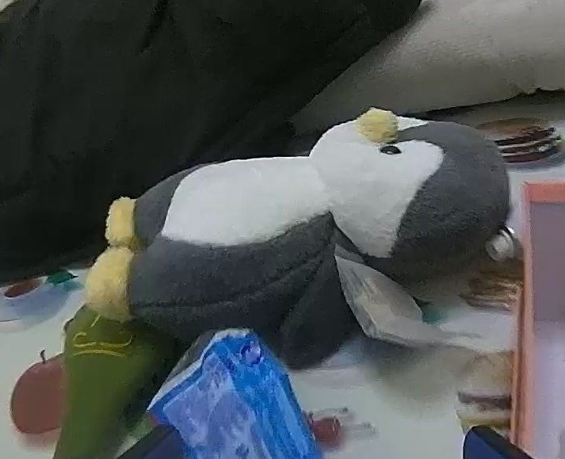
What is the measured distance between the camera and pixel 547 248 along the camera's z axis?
340 mm

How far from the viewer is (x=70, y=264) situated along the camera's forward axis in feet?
1.926

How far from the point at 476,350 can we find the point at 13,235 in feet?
1.547

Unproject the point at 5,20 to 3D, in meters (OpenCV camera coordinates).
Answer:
(-0.347, -0.269, 0.648)

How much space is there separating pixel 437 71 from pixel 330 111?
0.367 ft

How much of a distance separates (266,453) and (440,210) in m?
0.193

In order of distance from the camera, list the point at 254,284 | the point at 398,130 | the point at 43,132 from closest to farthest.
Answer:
the point at 254,284 → the point at 398,130 → the point at 43,132

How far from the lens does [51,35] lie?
0.601 m

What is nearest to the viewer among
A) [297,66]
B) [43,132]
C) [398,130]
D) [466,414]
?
[466,414]

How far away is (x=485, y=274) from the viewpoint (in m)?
0.433

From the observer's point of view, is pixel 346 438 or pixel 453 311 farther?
pixel 453 311

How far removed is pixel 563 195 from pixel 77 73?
0.482 meters

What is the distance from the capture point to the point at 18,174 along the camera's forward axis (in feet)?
1.848

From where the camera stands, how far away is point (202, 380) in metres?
0.373

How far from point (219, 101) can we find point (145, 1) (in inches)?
6.52

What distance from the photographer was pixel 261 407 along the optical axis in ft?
1.085

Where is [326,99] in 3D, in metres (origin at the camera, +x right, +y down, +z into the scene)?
(0.041, -0.124, 0.550)

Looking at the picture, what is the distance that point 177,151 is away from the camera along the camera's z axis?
53.8cm

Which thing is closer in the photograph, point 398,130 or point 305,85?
point 398,130

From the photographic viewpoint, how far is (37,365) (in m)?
0.487

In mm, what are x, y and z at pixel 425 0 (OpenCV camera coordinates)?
(149, -250, 588)

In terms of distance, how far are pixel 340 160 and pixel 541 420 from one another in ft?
0.729

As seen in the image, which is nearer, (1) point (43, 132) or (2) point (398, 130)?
(2) point (398, 130)
